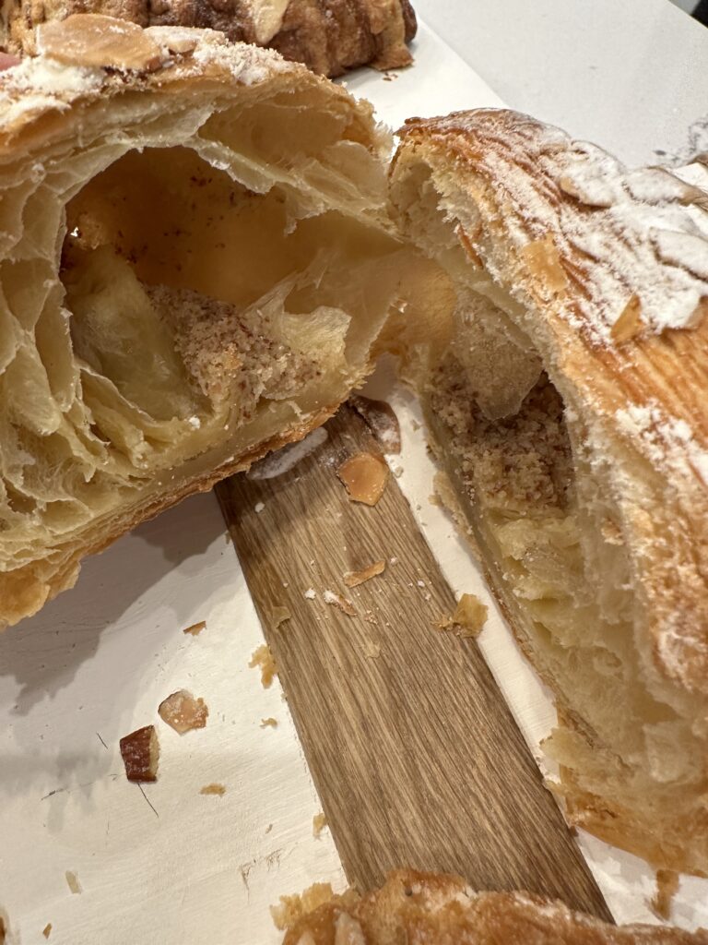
[request] From where the camera is, is the point at (412, 559) the more distant one compared to the point at (3, 434)? Yes or no?
[reply] yes
[request] Estimate the extra distance from the camera to the point at (438, 786) compared with the sliced almond at (99, 42).
[reply] 1.3 inches
[request] Please tell me the depth of the almond crumb at (141, 754) as seen from the camera.
[reply] 7.1 inches
[request] the camera and the point at (469, 602) less than 4 inches apart? Yes or no?
[reply] no
[request] Say how far the almond crumb at (141, 754) is from the sliced almond at (99, 42).
[reply] 4.9 inches
[request] How far is the point at (469, 602) from the point at (438, 786)?
[reply] 1.4 inches
